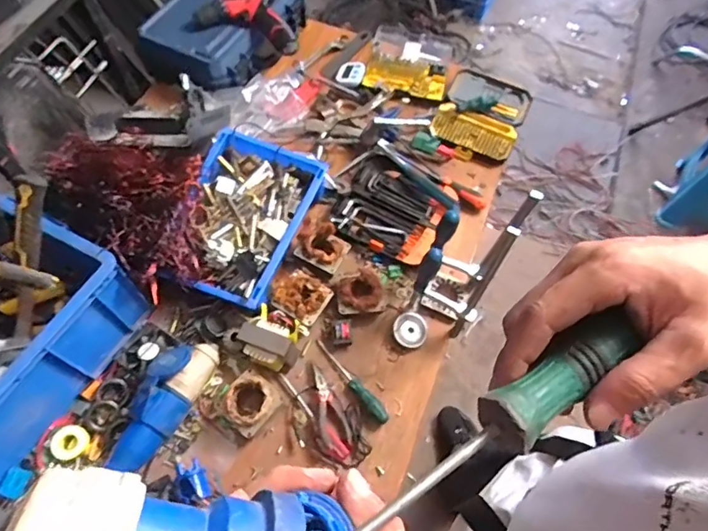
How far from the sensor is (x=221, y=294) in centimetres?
81.9

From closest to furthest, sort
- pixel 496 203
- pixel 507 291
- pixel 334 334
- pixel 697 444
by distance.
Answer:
pixel 697 444 → pixel 334 334 → pixel 507 291 → pixel 496 203

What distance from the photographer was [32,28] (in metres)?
1.046

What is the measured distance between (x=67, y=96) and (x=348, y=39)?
77.5 cm

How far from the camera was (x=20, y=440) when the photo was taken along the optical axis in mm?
744

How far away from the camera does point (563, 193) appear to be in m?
2.069

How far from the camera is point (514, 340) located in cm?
22.7

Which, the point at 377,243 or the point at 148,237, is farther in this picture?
the point at 377,243

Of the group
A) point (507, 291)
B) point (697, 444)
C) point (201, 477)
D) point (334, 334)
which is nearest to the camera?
point (697, 444)

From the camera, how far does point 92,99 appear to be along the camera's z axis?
1.485 metres

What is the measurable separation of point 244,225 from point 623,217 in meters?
1.736

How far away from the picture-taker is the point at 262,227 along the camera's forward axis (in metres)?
0.881

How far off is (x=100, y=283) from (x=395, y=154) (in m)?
0.621

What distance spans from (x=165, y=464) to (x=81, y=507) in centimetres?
71.9

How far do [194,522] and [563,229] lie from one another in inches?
80.06

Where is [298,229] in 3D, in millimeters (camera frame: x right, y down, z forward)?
(-101, -66, 919)

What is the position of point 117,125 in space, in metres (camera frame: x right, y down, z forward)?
(-0.455, -0.271, 0.981)

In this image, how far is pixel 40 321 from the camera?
826 millimetres

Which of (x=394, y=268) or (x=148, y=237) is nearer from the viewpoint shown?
(x=148, y=237)

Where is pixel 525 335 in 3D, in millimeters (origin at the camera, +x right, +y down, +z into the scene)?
(80, 32, 226)

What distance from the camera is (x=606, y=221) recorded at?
2010mm

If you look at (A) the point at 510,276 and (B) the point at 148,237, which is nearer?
(B) the point at 148,237

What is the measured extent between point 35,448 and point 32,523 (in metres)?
0.764
